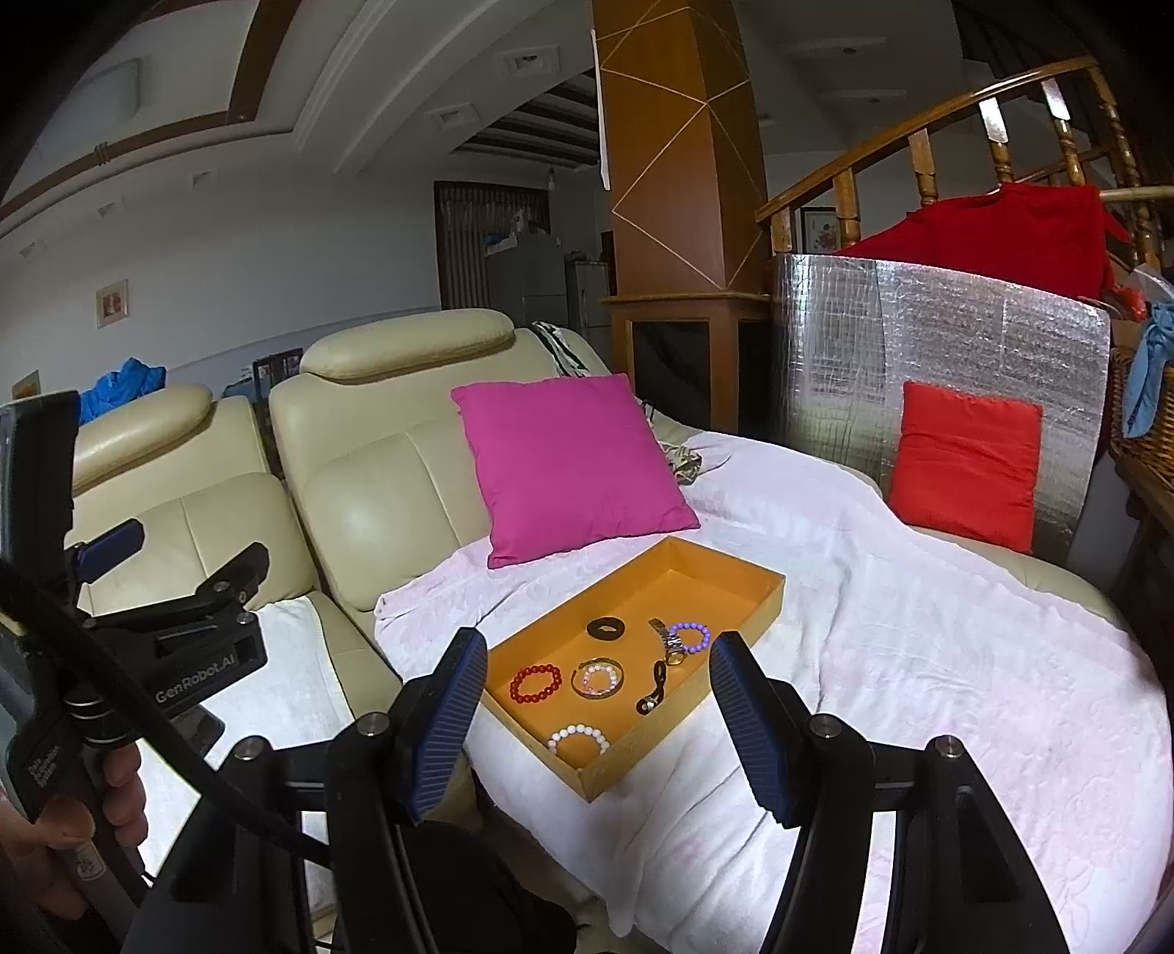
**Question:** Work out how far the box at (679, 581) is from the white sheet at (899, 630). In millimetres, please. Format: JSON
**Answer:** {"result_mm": 341}

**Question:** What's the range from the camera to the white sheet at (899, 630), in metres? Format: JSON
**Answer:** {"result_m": 0.502}

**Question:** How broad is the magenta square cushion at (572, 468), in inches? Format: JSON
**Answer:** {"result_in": 14.3}

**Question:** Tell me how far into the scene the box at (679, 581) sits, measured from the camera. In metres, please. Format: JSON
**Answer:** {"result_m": 0.674}

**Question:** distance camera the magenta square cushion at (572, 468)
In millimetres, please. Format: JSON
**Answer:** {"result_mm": 809}

